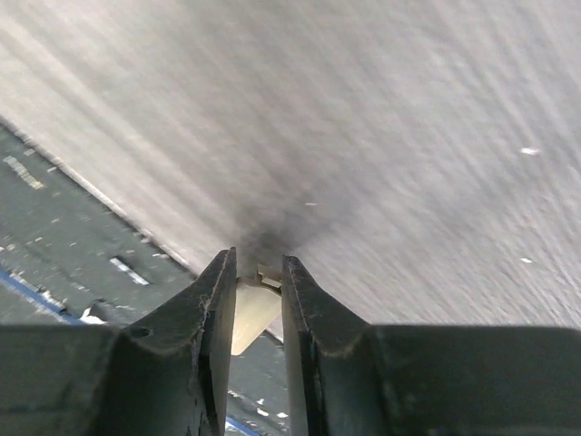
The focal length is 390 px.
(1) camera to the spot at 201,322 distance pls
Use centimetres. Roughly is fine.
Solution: 8 cm
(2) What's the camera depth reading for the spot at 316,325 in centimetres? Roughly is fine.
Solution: 8 cm
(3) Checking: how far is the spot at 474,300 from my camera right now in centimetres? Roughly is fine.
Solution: 18 cm
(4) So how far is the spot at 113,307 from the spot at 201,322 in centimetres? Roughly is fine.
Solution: 11 cm
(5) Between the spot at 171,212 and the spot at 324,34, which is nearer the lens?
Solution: The spot at 324,34
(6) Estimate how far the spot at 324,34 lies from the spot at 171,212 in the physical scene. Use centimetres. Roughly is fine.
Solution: 8 cm
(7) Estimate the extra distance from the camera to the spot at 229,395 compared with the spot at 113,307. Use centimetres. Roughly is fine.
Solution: 3 cm
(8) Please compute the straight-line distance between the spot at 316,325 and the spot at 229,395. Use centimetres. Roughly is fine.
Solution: 15 cm
